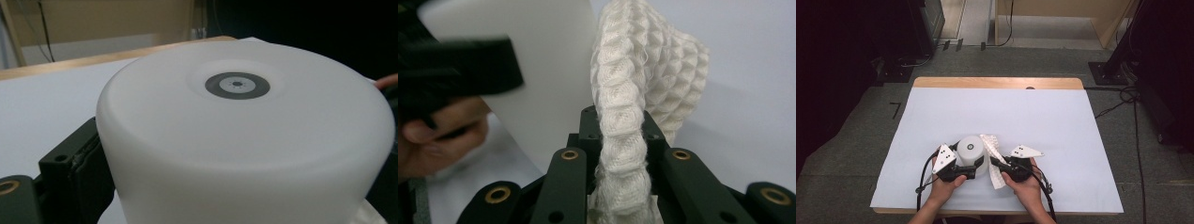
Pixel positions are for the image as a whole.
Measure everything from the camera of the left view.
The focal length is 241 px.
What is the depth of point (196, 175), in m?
0.049
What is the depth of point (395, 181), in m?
0.071
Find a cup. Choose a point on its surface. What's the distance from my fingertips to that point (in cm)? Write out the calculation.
Where the fingertips would meet: pixel (226, 131), depth ≈ 11.2 cm
Cup: pixel (247, 151), depth ≈ 5.1 cm
Forward = object depth - fingertip depth = 5.1 - 11.2 = -6.1 cm
Right of the fingertips ≈ -0.1 cm
Down from the fingertips ≈ 0.1 cm
Straight-line distance = √(forward² + right² + down²) = √((-6.1)² + (-0.1)² + 0.1²) = 6.1 cm
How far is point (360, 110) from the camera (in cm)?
6.1
